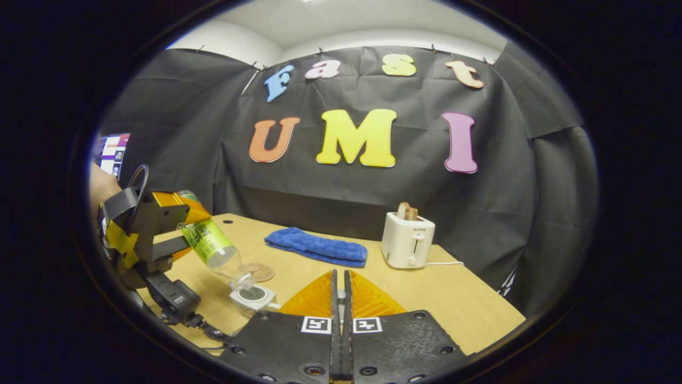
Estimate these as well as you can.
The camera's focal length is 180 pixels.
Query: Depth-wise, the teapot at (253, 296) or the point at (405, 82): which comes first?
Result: the teapot at (253, 296)
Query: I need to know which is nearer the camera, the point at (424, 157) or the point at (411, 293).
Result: the point at (411, 293)
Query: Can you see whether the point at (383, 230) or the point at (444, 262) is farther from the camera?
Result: the point at (383, 230)
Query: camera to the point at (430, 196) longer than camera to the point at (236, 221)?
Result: nope
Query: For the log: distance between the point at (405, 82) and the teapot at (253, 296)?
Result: 41.4 in
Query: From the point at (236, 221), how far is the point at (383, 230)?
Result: 29.7 in
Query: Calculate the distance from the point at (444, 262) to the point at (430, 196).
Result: 11.7 in
